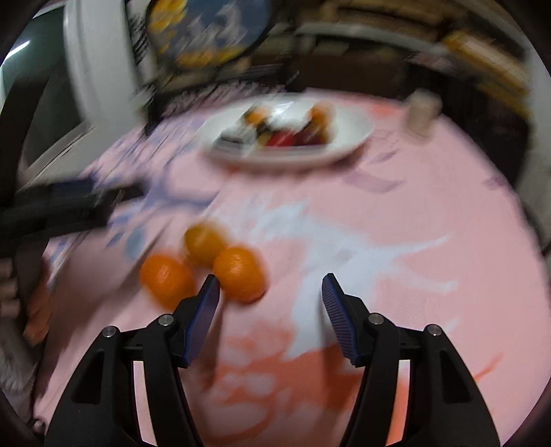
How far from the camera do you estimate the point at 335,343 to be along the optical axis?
112 millimetres

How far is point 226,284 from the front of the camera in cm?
12.1

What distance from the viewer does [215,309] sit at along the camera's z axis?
0.352 feet

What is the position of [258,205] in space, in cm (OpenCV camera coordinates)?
(-1.4, -1.8, 20.2)

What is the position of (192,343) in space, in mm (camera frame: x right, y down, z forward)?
(-31, 45, 68)

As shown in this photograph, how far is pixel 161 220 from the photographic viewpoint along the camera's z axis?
0.199 metres

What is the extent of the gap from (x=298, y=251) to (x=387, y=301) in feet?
0.256

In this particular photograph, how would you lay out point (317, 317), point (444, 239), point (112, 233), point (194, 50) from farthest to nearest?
point (194, 50) > point (112, 233) > point (444, 239) > point (317, 317)

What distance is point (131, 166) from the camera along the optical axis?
306 mm

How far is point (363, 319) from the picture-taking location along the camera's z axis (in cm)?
7.7

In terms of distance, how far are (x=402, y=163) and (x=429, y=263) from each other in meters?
0.164

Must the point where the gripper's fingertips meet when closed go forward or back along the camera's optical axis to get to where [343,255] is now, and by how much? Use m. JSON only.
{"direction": "forward", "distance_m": 0.028}

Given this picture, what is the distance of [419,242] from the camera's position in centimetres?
15.6

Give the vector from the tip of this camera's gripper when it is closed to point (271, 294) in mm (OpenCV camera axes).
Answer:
(-2, 11, 11)

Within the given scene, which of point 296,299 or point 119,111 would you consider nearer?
point 296,299

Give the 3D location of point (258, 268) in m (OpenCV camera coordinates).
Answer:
(-0.009, 0.027, 0.130)

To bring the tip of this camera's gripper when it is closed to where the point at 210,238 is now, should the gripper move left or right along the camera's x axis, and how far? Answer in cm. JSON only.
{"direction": "left", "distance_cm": 4.4}

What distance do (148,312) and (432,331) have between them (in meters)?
0.176

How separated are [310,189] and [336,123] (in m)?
0.187

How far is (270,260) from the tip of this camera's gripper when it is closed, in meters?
0.032

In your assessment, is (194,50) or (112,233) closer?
(112,233)

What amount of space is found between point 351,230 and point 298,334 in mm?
99

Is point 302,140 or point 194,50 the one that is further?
point 194,50

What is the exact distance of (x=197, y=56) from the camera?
0.353m

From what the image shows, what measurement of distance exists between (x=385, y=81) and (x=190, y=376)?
4.117 feet

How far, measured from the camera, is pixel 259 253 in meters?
0.166

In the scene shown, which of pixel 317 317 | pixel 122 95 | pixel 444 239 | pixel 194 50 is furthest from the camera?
pixel 122 95
